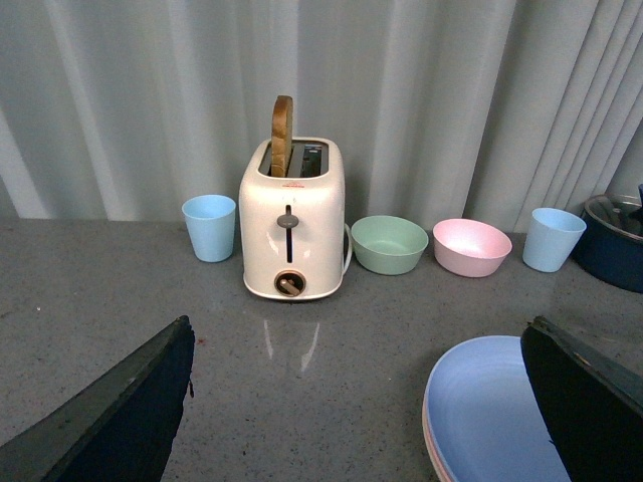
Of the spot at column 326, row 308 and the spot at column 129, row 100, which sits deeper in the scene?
The spot at column 129, row 100, I'd say.

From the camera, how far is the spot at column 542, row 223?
That's 60.8 cm.

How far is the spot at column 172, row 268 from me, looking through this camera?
Roughly 60.2 cm from the viewpoint.

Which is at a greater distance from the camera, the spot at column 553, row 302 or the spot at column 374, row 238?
The farther one is the spot at column 374, row 238.

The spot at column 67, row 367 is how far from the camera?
It's about 43.5 cm away.

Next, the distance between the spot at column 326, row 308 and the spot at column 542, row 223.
approx 35.8 cm

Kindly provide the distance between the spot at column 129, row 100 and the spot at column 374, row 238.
~45.0 cm

